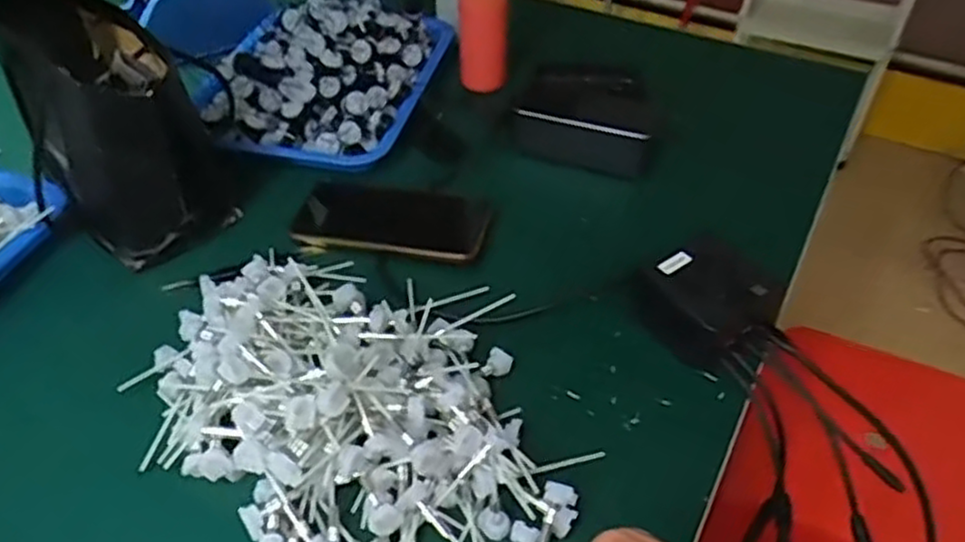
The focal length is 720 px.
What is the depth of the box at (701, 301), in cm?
52.0
